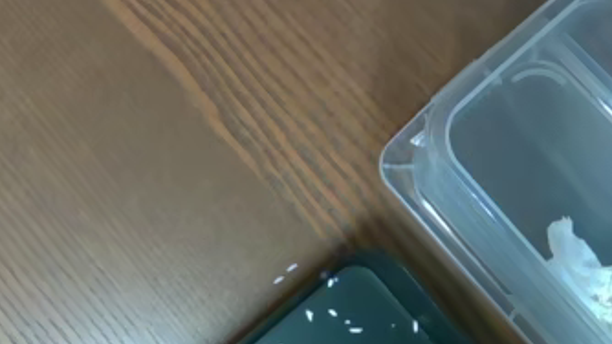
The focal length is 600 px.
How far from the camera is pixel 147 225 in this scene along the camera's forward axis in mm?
341

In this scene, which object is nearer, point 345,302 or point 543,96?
point 345,302

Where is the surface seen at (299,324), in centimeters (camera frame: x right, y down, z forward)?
(-0.4, 8.6, 33.4)

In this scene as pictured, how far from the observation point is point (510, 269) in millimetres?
342

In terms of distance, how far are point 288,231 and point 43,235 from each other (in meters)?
0.144

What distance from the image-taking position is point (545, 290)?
13.17 inches

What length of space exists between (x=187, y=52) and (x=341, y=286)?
0.543 feet

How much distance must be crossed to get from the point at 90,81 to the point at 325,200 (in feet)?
0.516

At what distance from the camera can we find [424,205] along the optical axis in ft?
1.144

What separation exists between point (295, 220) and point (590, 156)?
17.7cm

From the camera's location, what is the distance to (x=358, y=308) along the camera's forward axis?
336mm

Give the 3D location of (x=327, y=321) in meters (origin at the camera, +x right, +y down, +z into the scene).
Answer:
(0.011, 0.084, 0.335)

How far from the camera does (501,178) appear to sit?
1.160 feet

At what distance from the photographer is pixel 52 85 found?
1.150ft

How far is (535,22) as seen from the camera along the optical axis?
36.5 centimetres

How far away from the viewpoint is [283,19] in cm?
36.2

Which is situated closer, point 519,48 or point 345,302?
point 345,302

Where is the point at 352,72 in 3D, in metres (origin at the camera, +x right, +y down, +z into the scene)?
(0.027, -0.059, 0.359)

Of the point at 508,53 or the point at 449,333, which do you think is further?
the point at 508,53

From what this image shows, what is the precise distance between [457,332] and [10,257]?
0.261 metres

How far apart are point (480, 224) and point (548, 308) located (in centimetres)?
5.8
